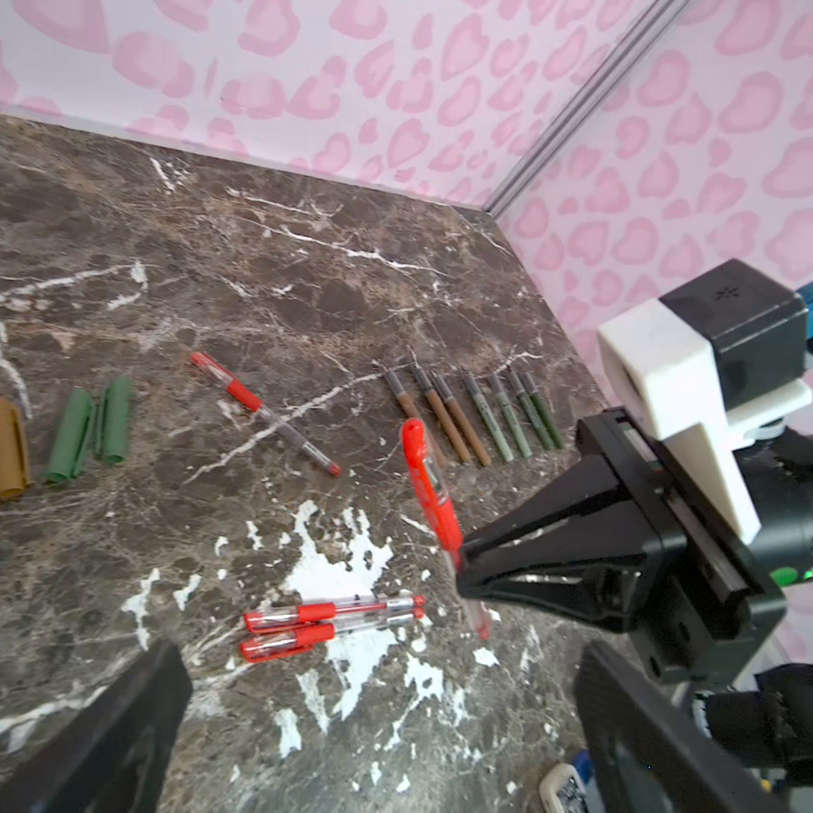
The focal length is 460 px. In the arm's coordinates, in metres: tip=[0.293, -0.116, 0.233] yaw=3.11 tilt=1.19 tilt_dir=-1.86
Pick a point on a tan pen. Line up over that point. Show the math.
Tan pen: at (441, 382)
Where the gripper would land: (154, 730)
Error right in the picture ≈ 0.222 m
Error up in the picture ≈ 0.319 m
Picture right, in the arm's axes = (cos(yaw), sin(yaw)) = (cos(3.11), sin(3.11)) = (-1.000, 0.032)
Picture up, in the arm's axes = (-sin(yaw), cos(yaw)) = (-0.032, -1.000)
Move = error right × picture right + error up × picture up = 0.222 × (-1.000, 0.032) + 0.319 × (-0.032, -1.000) = (-0.232, -0.312) m
Target = tip + move = (0.293, -0.116) + (-0.232, -0.312) = (0.061, -0.428) m
Length of the move = √((-0.232)² + (-0.312)²) = 0.389 m
Lined up before the move (within 0.02 m)? 0.389 ≥ 0.02, so no
